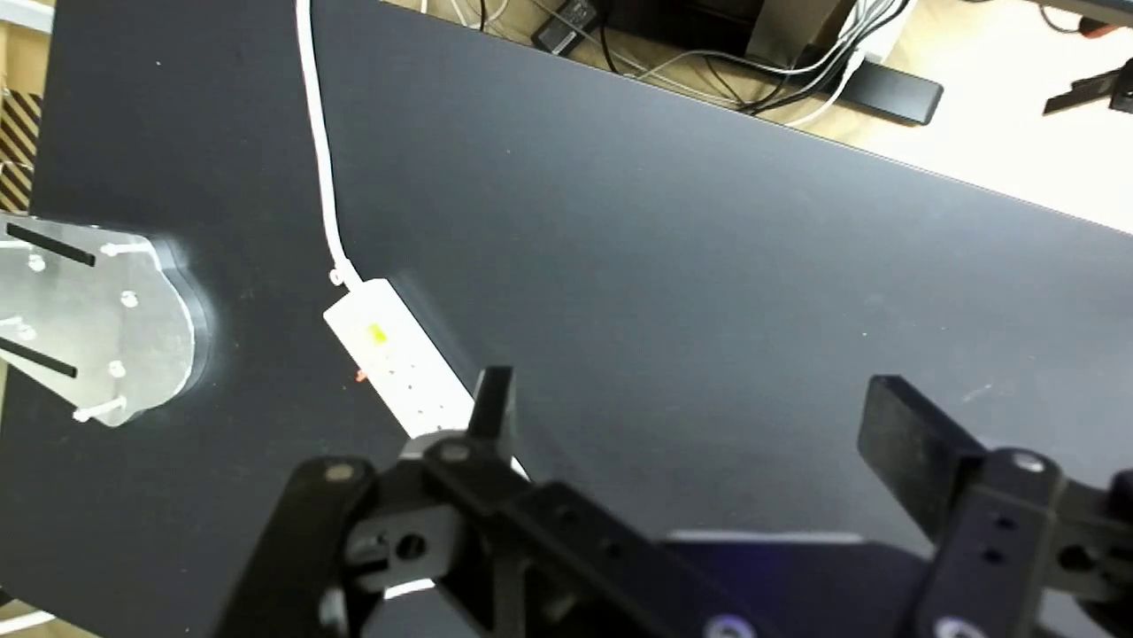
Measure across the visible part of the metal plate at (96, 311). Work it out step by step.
True span ~ 18.1 cm
Opposite edges: (100, 229), (100, 421)
Apparent span = 421 - 229 = 192 px
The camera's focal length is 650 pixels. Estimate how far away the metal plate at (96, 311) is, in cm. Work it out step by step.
Distance from the camera = focal length * true span / apparent span = 650 * 18.1 / 192 = 61.3 cm
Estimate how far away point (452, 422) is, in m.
0.546
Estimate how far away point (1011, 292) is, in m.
0.484
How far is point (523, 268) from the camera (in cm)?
54.5
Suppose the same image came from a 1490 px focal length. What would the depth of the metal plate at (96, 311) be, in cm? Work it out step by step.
Distance from the camera = focal length * true span / apparent span = 1490 * 18.1 / 192 = 140.5 cm
